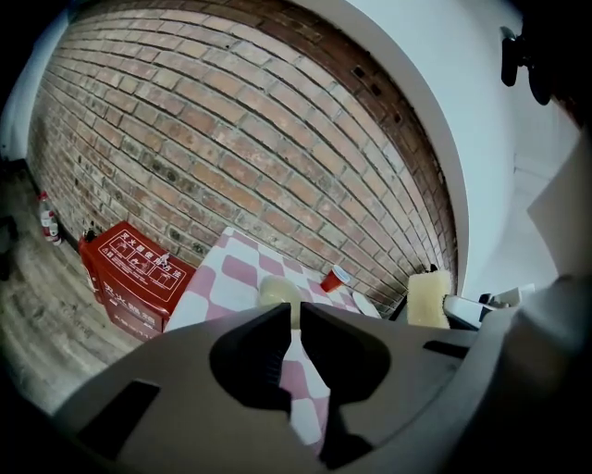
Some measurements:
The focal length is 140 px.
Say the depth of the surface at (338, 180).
About 41.3cm

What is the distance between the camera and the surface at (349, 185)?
About 42.6cm

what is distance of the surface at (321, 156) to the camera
About 37.5cm

